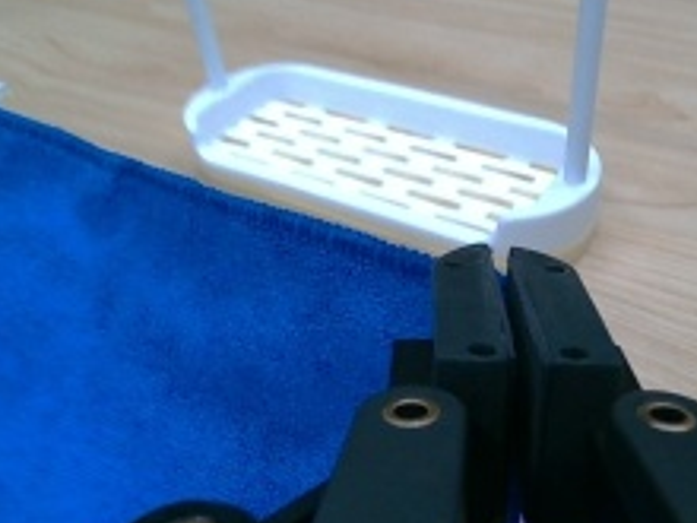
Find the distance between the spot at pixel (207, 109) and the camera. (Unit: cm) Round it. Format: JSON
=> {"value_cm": 28}
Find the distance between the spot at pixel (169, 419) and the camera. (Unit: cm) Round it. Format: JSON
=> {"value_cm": 18}
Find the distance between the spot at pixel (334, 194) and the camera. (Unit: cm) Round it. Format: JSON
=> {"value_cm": 24}
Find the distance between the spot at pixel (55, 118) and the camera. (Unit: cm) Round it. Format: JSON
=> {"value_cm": 35}
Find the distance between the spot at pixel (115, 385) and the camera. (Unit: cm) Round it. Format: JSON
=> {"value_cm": 19}
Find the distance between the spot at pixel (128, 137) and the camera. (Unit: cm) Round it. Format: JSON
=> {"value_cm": 32}
